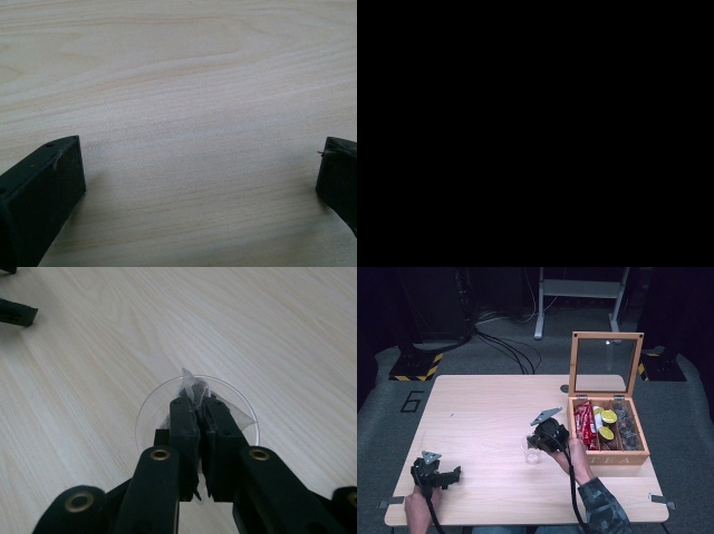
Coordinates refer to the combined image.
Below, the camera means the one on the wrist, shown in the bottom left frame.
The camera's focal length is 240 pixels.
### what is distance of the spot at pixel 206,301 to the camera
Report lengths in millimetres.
303 millimetres

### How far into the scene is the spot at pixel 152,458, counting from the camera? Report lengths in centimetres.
6.9 centimetres

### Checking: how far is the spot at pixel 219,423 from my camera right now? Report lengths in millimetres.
85 millimetres

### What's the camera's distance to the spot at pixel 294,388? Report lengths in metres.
0.257 metres

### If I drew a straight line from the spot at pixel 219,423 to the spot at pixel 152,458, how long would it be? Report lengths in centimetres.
2.8 centimetres

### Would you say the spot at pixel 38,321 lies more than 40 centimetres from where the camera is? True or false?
false

